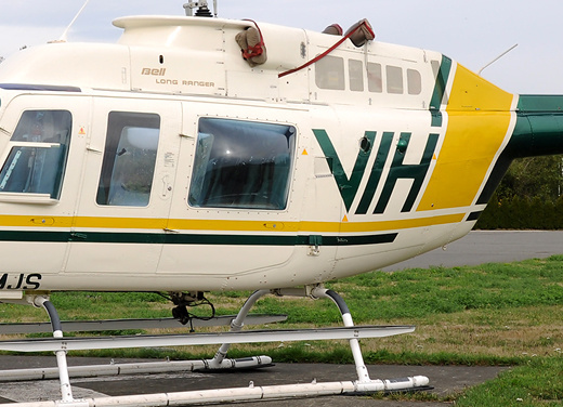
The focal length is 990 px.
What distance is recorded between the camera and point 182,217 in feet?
30.9

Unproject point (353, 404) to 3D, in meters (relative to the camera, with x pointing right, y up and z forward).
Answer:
(0.68, -1.88, 9.26)

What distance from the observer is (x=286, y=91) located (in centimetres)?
1012

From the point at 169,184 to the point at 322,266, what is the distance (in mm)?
2018

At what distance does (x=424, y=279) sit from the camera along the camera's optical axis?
21105mm

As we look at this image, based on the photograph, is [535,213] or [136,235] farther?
[535,213]

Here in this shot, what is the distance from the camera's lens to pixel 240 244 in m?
9.78

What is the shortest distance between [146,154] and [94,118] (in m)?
0.58

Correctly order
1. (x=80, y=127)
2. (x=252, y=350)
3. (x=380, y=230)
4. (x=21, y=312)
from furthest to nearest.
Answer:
(x=21, y=312)
(x=252, y=350)
(x=380, y=230)
(x=80, y=127)

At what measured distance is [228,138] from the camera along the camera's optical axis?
31.5ft

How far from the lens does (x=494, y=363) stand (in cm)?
1140

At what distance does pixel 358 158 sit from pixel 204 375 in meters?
3.08

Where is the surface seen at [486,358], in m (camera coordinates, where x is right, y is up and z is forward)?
(2.41, -1.82, 11.51)

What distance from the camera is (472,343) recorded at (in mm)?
12749

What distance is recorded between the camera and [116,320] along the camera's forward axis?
10957 millimetres

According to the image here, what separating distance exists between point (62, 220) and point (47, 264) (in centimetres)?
43

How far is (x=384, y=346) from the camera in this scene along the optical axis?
12.5 meters

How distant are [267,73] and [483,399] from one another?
3.85m

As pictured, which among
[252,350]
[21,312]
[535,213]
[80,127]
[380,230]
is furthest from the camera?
[535,213]

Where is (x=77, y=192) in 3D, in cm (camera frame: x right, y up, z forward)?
(-184, 11, 899)

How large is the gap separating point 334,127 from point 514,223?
49027 millimetres

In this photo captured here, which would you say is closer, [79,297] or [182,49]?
[182,49]

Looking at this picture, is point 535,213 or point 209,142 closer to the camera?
point 209,142
